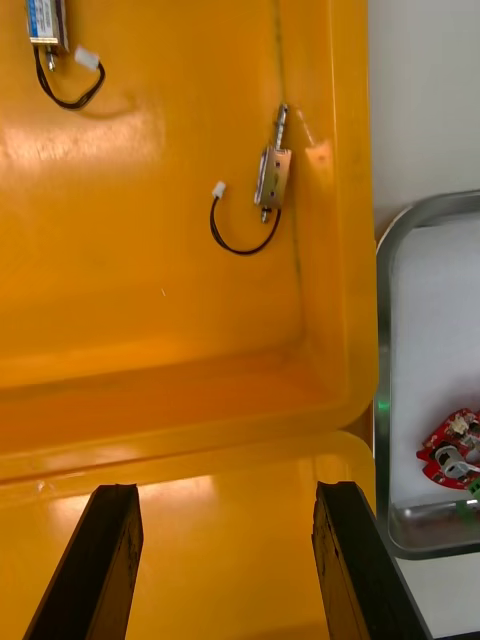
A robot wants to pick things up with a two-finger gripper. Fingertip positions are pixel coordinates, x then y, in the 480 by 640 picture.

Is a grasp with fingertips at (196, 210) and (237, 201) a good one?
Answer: Yes

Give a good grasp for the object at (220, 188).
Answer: [[190, 221], [238, 215]]

